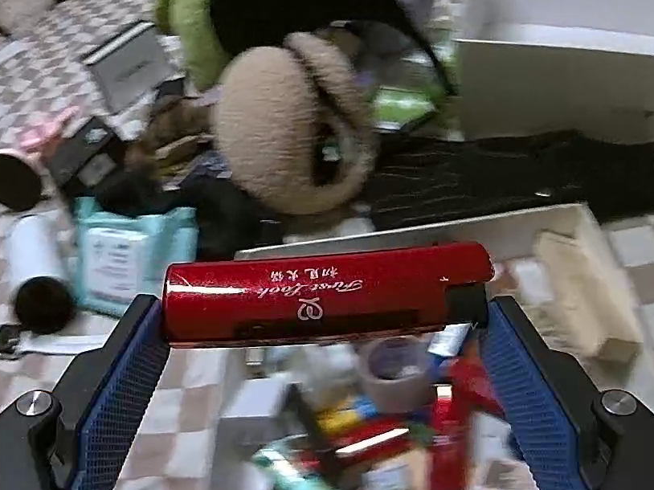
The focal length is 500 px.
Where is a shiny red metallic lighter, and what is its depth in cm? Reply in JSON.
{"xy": [369, 292], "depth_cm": 11.0}
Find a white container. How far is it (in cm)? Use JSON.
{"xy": [614, 71], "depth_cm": 37.0}
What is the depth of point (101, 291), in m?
0.40
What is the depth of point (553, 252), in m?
0.34
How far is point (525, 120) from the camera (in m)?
0.44
